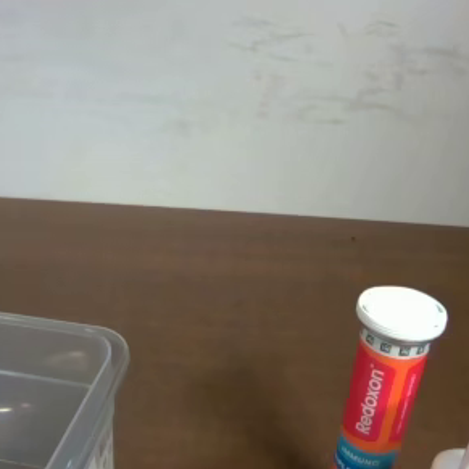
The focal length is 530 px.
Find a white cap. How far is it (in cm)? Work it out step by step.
Position in the image: (402, 313)
Edge pixels: (358, 315), (447, 315)
Span in pixels = 447 - 358 = 89 px
Actual span ≈ 3.5 cm
Depth = focal length * actual span / span in pixels = 530 * 3.5 / 89 = 20.8 cm
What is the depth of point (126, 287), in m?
0.466
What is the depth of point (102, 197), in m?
0.624
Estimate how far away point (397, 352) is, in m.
0.193
